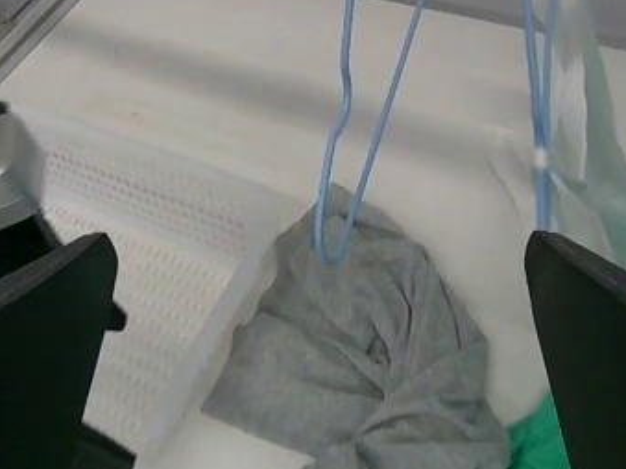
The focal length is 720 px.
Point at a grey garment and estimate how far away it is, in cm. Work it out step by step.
Position in the image: (355, 368)
Edges: (207, 403), (486, 403)
Apparent size = 486 - 207 = 279 px
Real size ≈ 22.5 cm
Distance = focal length × real size / apparent size = 720 × 22.5 / 279 = 58.1 cm
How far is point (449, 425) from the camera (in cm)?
50.0
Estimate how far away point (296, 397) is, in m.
0.575
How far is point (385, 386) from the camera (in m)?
0.560
